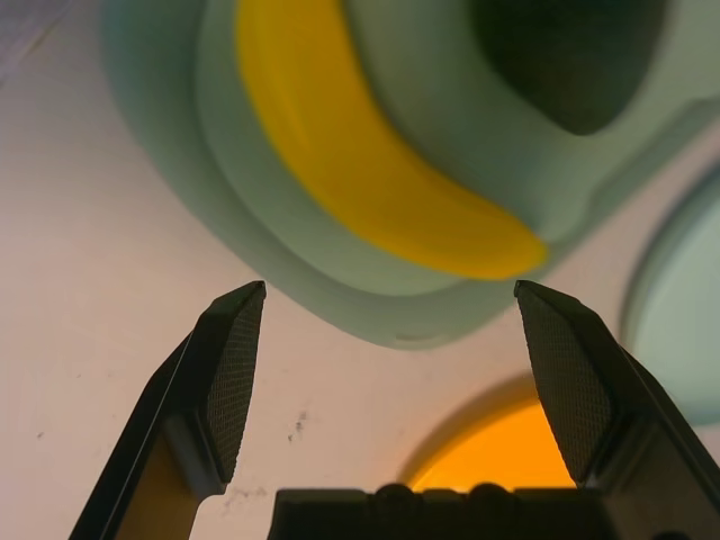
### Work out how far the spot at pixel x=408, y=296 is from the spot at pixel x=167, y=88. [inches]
Roughly 5.0 inches.

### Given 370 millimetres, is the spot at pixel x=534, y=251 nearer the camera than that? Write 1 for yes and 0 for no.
1

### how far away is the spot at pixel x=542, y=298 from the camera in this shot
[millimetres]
I'd say 111 millimetres.

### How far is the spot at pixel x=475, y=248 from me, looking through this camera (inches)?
About 7.3 inches from the camera.

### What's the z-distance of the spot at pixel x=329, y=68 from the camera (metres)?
About 0.147 metres.

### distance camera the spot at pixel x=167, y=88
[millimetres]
The camera is 153 millimetres from the spot at pixel x=167, y=88.

